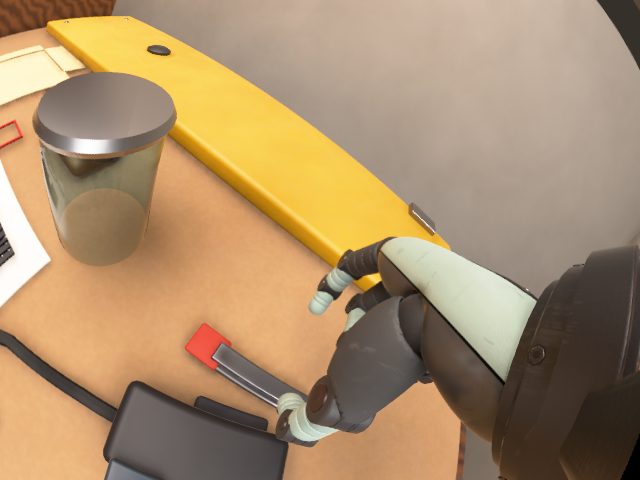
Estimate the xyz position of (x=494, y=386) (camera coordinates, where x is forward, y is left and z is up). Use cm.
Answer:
(3.8, -3.6, -3.0)

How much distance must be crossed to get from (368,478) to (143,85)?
0.396m

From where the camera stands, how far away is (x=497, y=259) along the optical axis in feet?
3.036

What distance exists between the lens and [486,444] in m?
0.732

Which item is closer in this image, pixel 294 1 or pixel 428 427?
pixel 428 427

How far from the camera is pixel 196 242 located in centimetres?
24.3

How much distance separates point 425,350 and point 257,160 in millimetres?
330

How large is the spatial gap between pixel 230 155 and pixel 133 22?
0.731 m

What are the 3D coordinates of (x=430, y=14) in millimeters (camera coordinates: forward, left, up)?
(547, -354, 723)

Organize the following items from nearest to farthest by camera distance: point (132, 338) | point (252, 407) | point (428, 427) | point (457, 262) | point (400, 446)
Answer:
point (457, 262)
point (132, 338)
point (252, 407)
point (400, 446)
point (428, 427)

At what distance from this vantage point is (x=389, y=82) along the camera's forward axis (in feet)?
2.381

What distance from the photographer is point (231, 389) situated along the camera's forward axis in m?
0.176

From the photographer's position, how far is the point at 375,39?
0.655 m

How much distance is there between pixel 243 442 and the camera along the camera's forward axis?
5.02 inches

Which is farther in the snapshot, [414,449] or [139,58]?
[139,58]

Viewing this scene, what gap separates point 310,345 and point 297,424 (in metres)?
0.159

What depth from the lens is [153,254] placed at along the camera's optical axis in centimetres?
20.5

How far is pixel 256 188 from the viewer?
307 mm

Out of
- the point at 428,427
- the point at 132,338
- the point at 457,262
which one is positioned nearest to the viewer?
the point at 457,262

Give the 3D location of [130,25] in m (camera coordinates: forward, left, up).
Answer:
(0.411, 0.549, 0.622)

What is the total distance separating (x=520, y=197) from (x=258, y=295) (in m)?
0.995

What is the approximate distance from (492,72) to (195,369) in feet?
3.334

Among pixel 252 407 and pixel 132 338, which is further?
pixel 252 407
